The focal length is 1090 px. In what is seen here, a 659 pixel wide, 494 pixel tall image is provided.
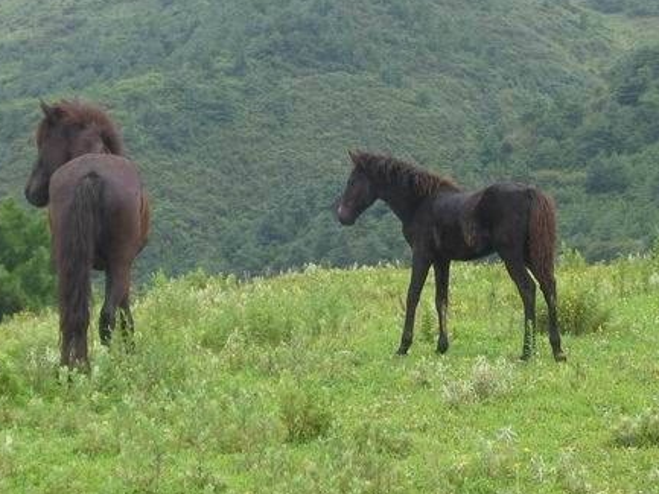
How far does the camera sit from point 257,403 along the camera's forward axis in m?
9.21

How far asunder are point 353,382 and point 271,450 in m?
2.90

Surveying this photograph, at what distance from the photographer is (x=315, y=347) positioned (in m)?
11.9

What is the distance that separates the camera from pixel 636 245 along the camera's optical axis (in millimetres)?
70853

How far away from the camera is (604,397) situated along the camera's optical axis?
29.7ft

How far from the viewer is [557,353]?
1071 cm

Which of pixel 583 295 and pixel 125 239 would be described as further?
pixel 583 295

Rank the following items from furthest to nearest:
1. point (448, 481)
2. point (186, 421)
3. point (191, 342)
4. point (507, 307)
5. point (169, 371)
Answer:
1. point (507, 307)
2. point (191, 342)
3. point (169, 371)
4. point (186, 421)
5. point (448, 481)

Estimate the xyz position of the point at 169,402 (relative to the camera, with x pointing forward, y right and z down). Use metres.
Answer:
(9.29, -1.35, 1.31)

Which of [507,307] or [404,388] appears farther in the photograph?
[507,307]

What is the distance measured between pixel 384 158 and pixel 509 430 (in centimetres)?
555

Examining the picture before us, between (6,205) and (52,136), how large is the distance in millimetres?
33569

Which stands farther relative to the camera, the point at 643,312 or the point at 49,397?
the point at 643,312

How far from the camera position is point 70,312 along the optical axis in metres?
9.80

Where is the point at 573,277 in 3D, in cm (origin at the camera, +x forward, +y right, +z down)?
(1575, 354, 44)

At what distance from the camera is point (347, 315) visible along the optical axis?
44.4 feet

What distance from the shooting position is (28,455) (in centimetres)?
795

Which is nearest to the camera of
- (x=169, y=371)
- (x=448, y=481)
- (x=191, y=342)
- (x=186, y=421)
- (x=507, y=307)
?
(x=448, y=481)

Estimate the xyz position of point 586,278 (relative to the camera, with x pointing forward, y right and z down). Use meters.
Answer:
(15.03, 3.57, 0.44)

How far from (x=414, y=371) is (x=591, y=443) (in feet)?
8.71

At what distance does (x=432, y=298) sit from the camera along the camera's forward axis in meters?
15.5

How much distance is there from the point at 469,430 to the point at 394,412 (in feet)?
3.04

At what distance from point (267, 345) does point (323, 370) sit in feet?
5.20
